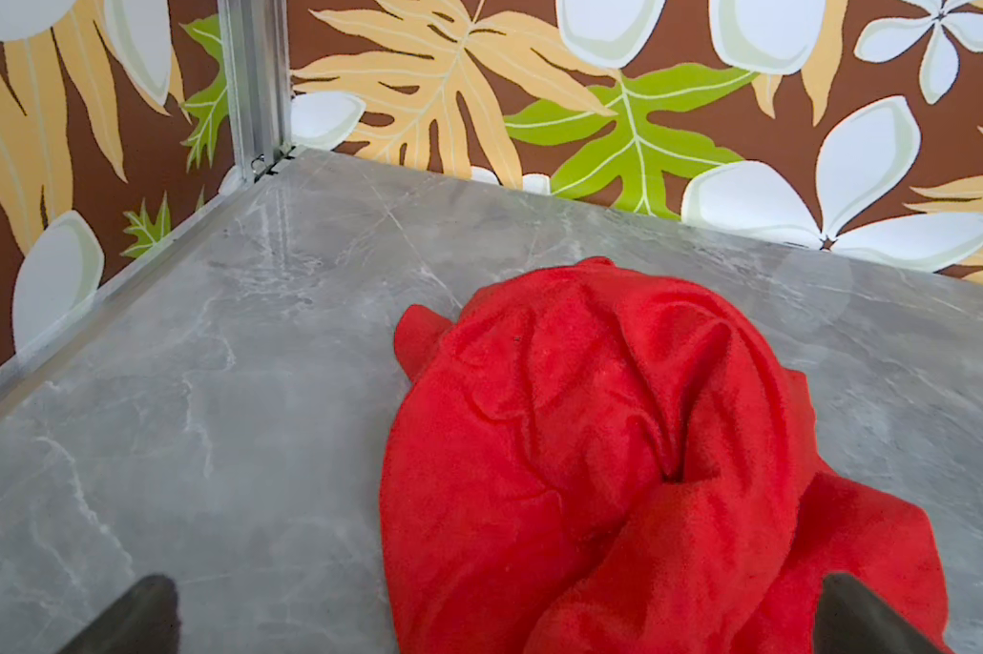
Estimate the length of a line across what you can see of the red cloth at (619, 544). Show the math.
True size ≈ 18.8 cm
Endpoints: (384, 544), (934, 544)
Size in the image = 934 - 384 = 550 px
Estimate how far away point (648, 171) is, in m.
0.523
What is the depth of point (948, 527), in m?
0.286
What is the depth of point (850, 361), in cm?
37.5
